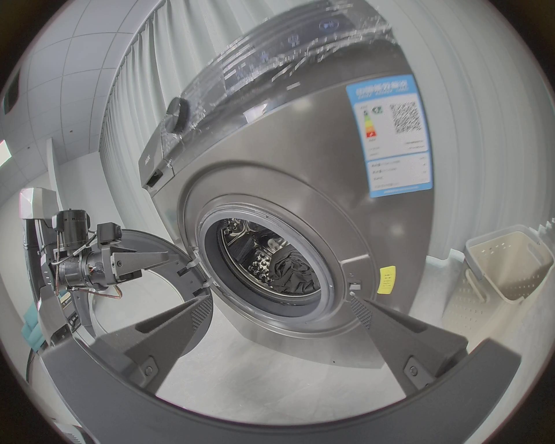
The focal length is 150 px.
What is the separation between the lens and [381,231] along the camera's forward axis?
0.148 metres

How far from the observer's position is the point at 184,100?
0.536ft

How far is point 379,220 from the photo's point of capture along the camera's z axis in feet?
0.470

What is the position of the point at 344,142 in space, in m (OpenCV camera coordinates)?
(0.062, -0.074, 0.124)

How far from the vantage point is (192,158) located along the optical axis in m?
0.210

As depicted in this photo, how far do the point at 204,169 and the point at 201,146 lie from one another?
3.7 cm

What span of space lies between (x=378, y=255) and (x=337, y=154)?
12.8cm

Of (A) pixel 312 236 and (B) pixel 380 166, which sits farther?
(A) pixel 312 236

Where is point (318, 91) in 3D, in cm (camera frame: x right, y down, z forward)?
(3.6, -11.9, 10.9)

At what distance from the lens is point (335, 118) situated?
0.117 meters

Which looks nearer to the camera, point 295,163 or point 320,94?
point 320,94

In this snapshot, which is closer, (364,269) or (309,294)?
(364,269)

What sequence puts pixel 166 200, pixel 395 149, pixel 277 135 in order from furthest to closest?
pixel 166 200, pixel 277 135, pixel 395 149

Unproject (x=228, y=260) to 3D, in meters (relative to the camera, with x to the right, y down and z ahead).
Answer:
(-0.146, 0.113, 0.418)

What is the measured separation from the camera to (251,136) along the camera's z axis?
0.518 ft

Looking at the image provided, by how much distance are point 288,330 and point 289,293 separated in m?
0.106

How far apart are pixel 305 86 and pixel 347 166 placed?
0.087 metres

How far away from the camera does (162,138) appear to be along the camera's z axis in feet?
0.729

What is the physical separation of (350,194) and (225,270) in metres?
0.379

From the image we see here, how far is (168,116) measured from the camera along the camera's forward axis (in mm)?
181

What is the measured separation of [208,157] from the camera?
0.646 ft

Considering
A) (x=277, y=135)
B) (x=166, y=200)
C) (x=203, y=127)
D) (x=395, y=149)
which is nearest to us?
(x=395, y=149)

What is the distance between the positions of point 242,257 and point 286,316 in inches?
8.87
